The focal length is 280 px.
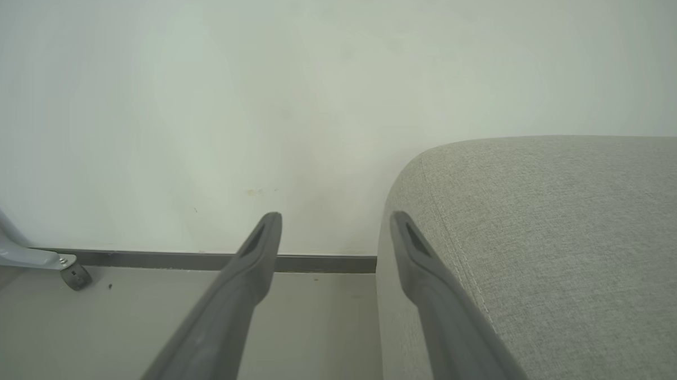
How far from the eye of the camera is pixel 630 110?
35.9cm

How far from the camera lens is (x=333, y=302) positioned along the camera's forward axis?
53.3 cm

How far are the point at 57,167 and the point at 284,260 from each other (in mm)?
470

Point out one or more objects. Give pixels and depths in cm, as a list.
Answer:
- pale wall (324, 101): 40.9 cm
- small wheel (75, 277): 57.2 cm

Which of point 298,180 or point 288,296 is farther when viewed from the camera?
point 288,296

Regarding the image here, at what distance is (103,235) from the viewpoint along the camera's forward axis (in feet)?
1.972

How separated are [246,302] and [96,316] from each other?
0.683m

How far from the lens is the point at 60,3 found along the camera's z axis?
37.5cm

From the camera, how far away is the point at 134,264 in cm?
63.4

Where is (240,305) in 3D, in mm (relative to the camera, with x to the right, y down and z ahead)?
(-27, 32, 73)

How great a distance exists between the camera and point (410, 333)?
20.2 cm

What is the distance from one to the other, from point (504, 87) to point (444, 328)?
16.04 inches

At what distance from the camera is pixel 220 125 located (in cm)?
44.4

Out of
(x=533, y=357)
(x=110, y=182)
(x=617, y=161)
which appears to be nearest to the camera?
(x=533, y=357)

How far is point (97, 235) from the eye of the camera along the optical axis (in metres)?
0.601

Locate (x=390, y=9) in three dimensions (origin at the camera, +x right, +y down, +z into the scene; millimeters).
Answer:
(65, -220, 342)

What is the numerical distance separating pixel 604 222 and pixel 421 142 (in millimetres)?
277

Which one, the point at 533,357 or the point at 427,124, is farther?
the point at 427,124
